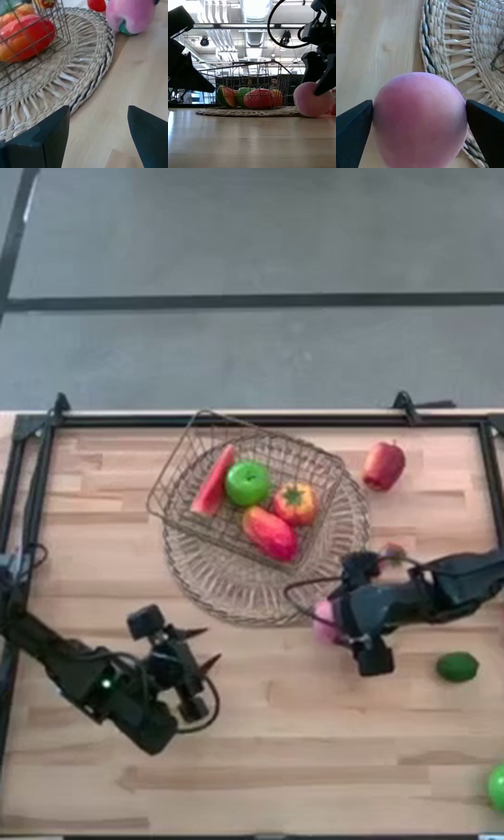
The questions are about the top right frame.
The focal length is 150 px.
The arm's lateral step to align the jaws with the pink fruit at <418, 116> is 5 mm to the left.
